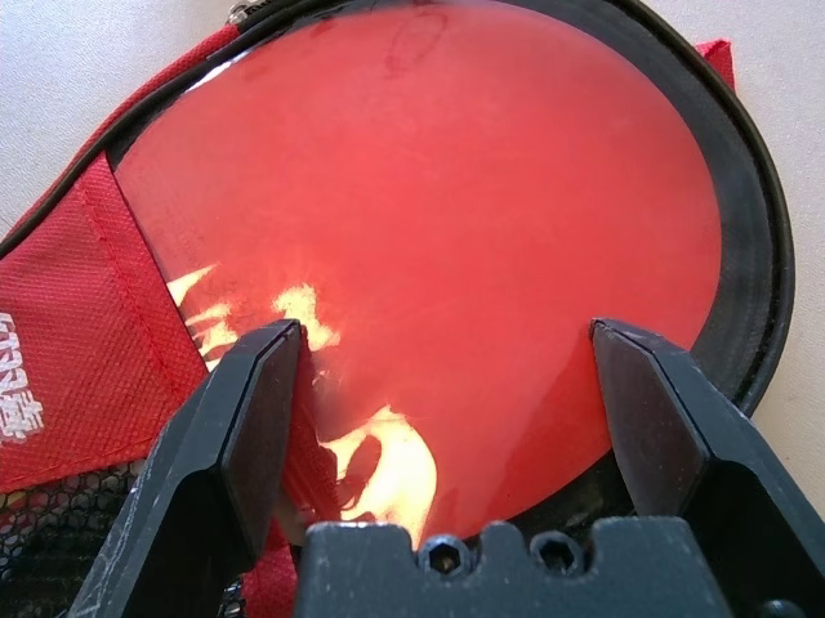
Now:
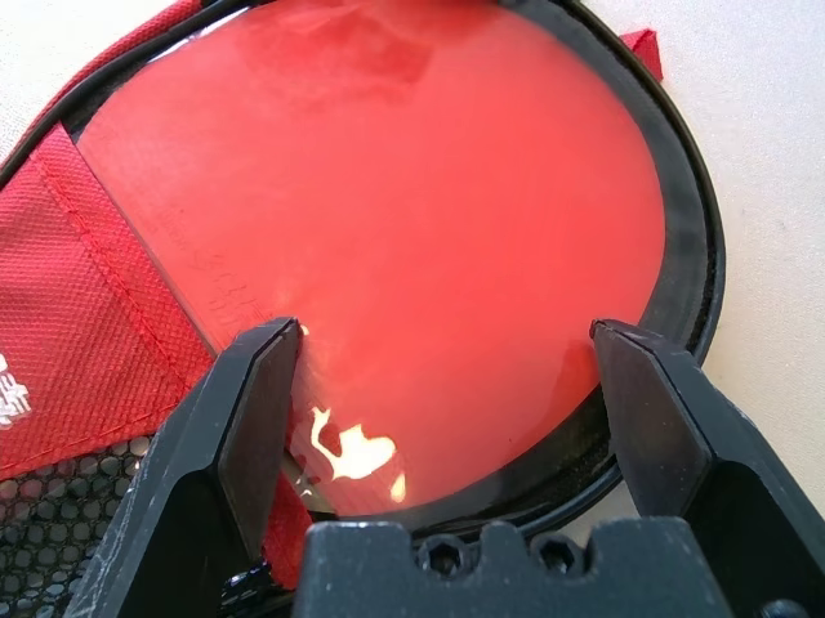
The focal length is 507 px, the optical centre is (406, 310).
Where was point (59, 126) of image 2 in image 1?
[102, 156]
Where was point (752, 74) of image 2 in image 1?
out of view
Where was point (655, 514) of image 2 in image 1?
on the gripper
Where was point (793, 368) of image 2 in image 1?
out of view
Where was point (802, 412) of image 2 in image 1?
out of view
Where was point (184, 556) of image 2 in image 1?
on the gripper
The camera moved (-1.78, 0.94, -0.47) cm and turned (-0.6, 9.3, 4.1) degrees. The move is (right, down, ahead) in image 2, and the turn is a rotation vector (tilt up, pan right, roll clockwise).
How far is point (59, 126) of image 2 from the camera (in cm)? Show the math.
Same point in image 1: (102, 156)
Lens distortion: small
Without the rotation = (102, 156) rotated by (0.6, -9.3, -4.1) degrees = (-37, 159)
Parallax in x = -37 - 59 = -96 px
Pixels from centre = -37 - 406 = -443 px
Depth = (focal length * move right - pixels from centre * move ahead) / parallax = (507 * (-1.78) - (-443) * (-0.47)) / (-96) = (-902.46 - 208.21) / (-96) = -1110.67 / (-96) = 11.6 cm
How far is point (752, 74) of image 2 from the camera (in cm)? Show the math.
Same point in image 1: out of view, so can't triangulate
Estimated depth: about 17.2 cm
